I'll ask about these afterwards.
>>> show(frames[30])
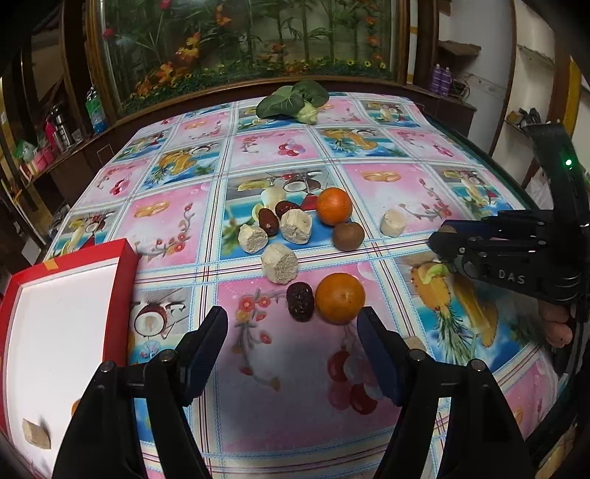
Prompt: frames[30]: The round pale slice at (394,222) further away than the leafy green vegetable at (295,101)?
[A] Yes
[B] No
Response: B

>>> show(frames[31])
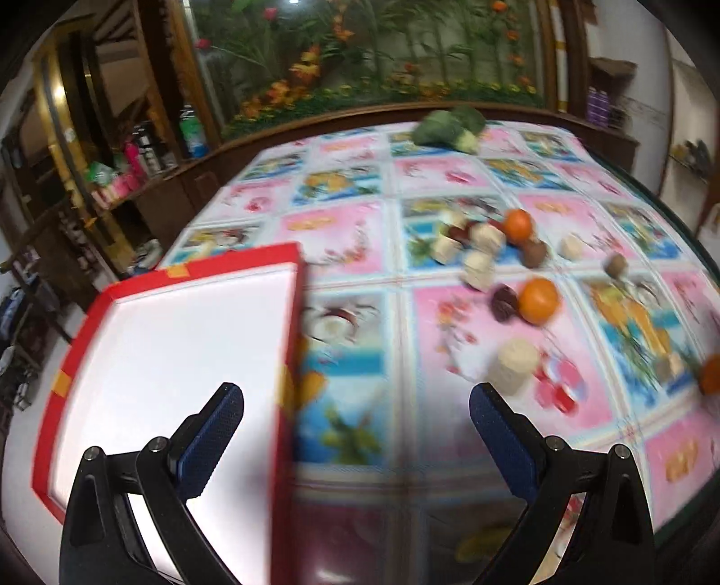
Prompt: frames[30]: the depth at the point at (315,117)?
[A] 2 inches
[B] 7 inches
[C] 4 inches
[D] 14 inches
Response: D

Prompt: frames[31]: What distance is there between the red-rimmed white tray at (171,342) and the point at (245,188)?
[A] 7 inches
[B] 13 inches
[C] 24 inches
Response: B

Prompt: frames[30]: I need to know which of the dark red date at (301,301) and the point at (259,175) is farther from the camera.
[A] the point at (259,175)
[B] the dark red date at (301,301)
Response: A

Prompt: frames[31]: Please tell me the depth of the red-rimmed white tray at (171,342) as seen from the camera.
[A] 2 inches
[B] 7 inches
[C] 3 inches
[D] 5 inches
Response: B

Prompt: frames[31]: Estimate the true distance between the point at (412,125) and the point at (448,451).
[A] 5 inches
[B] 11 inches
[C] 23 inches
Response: C

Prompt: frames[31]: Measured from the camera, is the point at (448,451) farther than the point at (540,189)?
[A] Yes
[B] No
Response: B

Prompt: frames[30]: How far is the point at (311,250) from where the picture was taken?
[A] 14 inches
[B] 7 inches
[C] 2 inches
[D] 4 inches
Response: B

